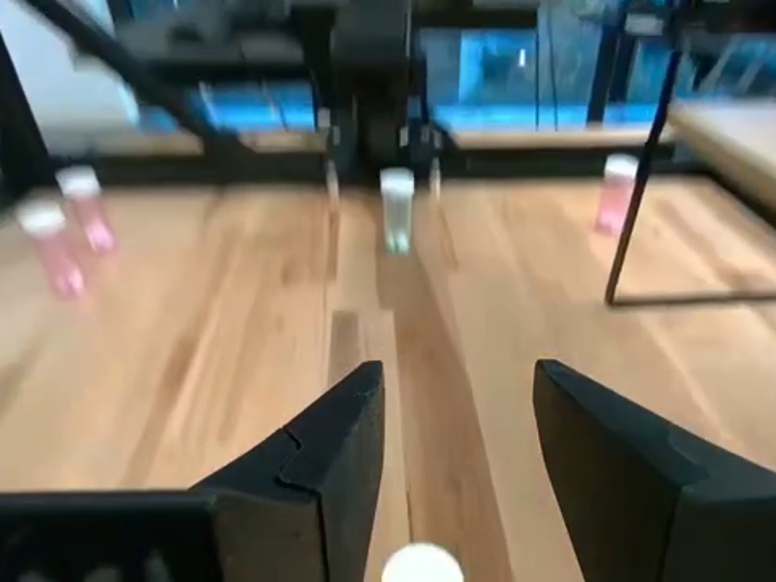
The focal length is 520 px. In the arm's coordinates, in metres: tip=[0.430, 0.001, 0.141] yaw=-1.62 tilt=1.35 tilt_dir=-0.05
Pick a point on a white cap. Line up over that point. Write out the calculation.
White cap: pixel (39, 215)
Going straight down, the gripper lands: below the image
Error right in the image ≈ -0.275 m
Error up in the image ≈ 0.250 m
Image right, in the arm's axes = (cos(yaw), sin(yaw)) = (cos(-1.62), sin(-1.62)) = (-0.049, -0.999)
Image up, in the arm's axes = (-sin(yaw), cos(yaw)) = (0.999, -0.049)
Move = error right × image right + error up × image up = -0.275 × (-0.049, -0.999) + 0.250 × (0.999, -0.049) = (0.263, 0.262) m
Target = tip + move = (0.430, 0.001) + (0.263, 0.262) = (0.693, 0.263) m
Distance to move = √(0.263² + 0.262²) = 0.371 m
Already lined up (within 0.02 m)? 0.371 ≥ 0.02, so no
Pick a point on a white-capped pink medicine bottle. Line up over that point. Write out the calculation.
White-capped pink medicine bottle: pixel (621, 164)
Going straight down, the gripper lands: below the image
Error right in the image ≈ 0.170 m
Error up in the image ≈ 0.370 m
Image right, in the arm's axes = (cos(yaw), sin(yaw)) = (cos(-1.62), sin(-1.62)) = (-0.049, -0.999)
Image up, in the arm's axes = (-sin(yaw), cos(yaw)) = (0.999, -0.049)
Move = error right × image right + error up × image up = 0.170 × (-0.049, -0.999) + 0.370 × (0.999, -0.049) = (0.361, -0.188) m
Target = tip + move = (0.430, 0.001) + (0.361, -0.188) = (0.791, -0.187) m
Distance to move = √(0.361² + (-0.188)²) = 0.407 m
Already lined up (within 0.02 m)? 0.407 ≥ 0.02, so no
